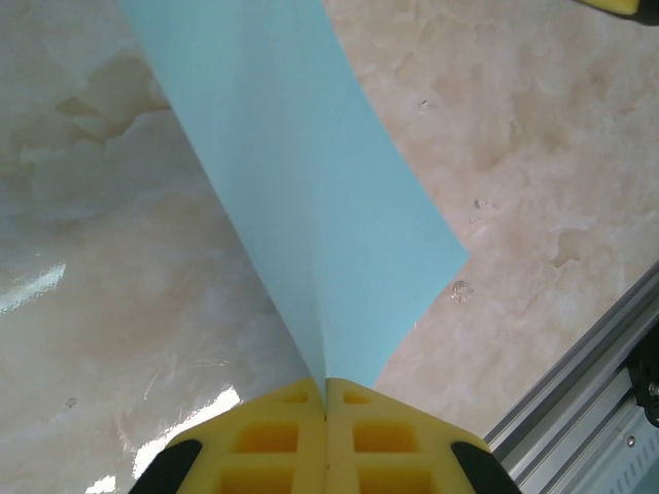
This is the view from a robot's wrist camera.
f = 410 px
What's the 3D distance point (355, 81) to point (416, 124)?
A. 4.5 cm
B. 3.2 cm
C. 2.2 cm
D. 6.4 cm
A
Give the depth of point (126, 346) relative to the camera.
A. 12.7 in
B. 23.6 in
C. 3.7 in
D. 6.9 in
D
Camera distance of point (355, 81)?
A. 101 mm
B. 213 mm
B
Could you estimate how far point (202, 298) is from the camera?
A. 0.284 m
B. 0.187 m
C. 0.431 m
B
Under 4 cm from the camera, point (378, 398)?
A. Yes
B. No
B
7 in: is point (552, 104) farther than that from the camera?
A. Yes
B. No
A
